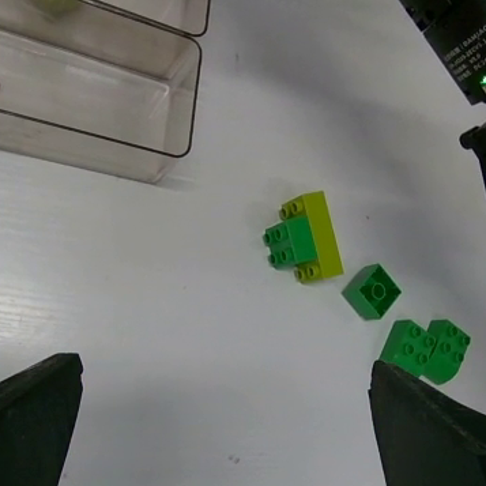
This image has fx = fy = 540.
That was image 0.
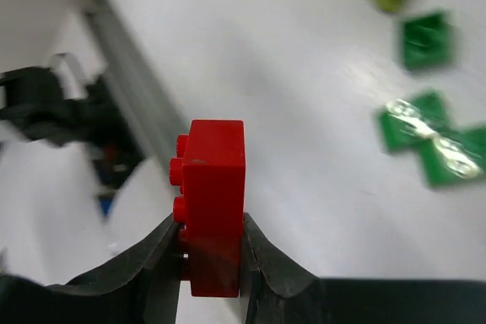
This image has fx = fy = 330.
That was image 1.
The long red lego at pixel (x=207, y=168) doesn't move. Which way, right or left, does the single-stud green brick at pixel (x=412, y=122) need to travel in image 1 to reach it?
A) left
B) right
A
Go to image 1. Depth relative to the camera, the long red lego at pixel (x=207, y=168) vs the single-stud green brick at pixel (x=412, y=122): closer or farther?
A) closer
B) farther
A
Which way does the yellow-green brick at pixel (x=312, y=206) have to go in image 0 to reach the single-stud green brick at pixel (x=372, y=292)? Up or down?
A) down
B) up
A
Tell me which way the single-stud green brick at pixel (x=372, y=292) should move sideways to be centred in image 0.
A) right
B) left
B
